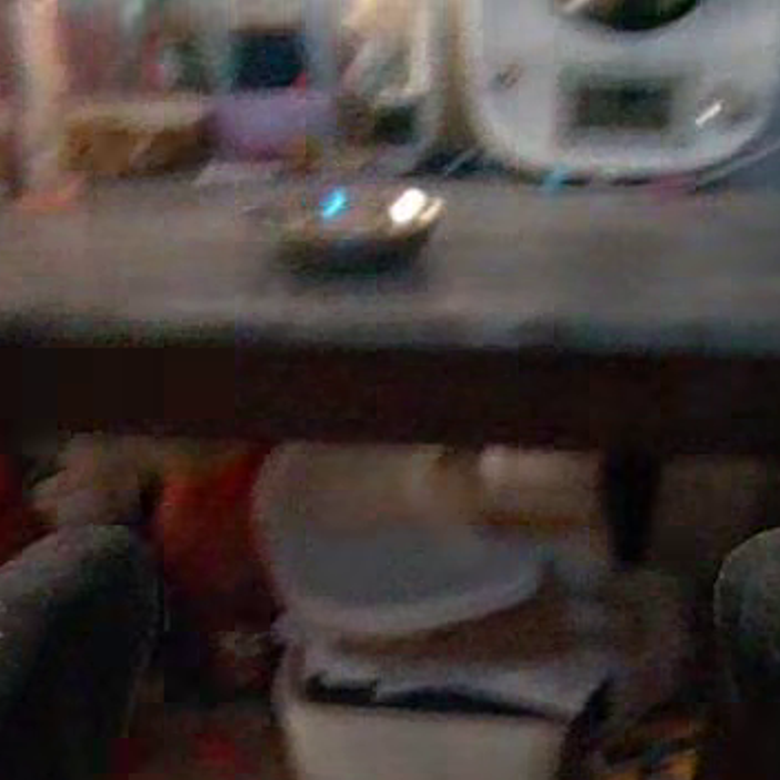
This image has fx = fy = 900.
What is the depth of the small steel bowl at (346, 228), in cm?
57.1
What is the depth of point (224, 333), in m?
0.49
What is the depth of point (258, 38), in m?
0.99
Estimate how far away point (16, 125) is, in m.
0.75
